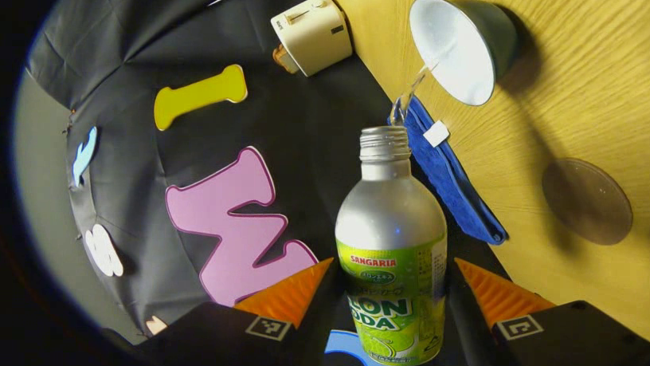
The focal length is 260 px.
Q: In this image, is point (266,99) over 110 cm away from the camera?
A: No.
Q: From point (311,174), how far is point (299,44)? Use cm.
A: ~34.3 cm.
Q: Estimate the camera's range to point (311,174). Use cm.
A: ~56.0 cm.
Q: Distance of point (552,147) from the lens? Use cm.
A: ~13.3 cm.
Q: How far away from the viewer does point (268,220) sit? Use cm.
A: ~53.9 cm.
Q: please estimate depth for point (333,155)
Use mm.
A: ~563 mm.
